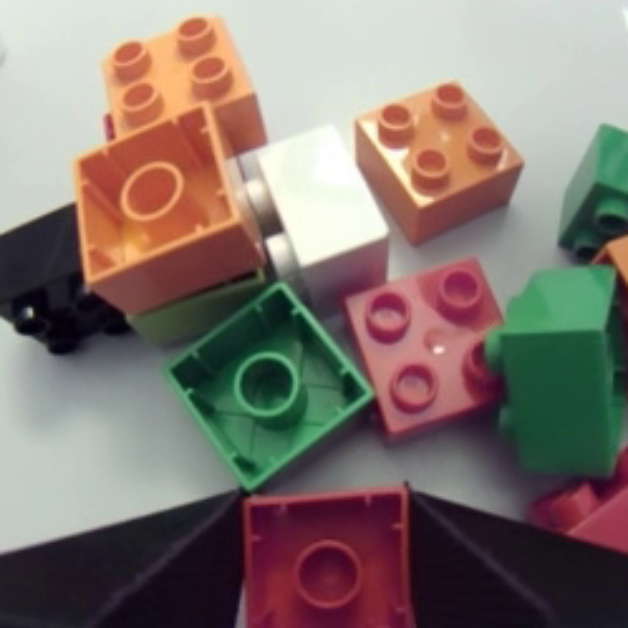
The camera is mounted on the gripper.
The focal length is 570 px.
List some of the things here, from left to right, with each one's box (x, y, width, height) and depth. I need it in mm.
orange toy brick: [73, 106, 192, 209]; 101 mm
orange toy brick: [103, 15, 164, 139]; 111 mm
green toy brick: [126, 270, 141, 76]; 122 mm
green toy brick: [166, 282, 207, 207]; 119 mm
orange toy brick: [356, 83, 166, 162]; 129 mm
green toy brick: [484, 265, 141, 214]; 93 mm

